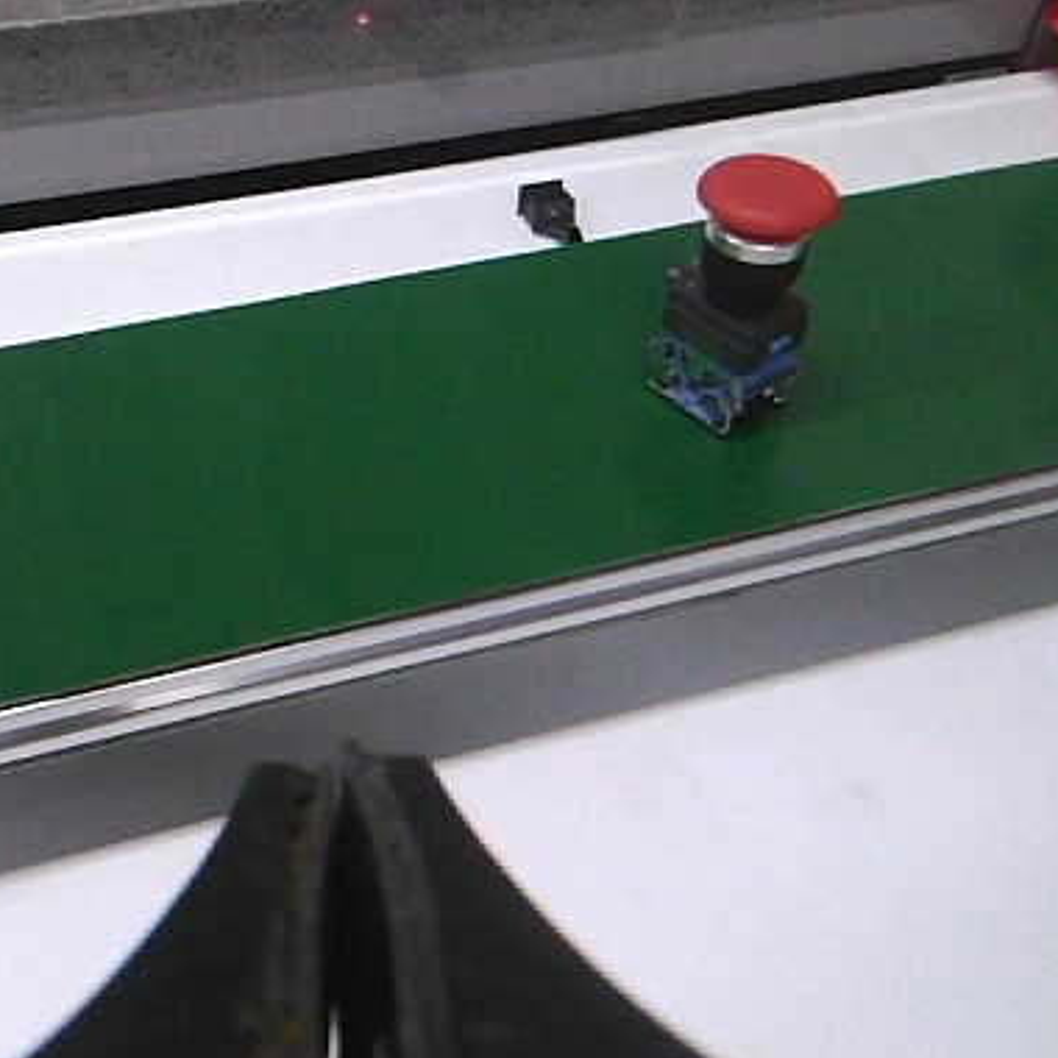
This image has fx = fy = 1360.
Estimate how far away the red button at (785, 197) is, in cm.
35.0
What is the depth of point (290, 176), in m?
0.65
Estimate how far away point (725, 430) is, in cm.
41.0
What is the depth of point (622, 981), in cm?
36.5
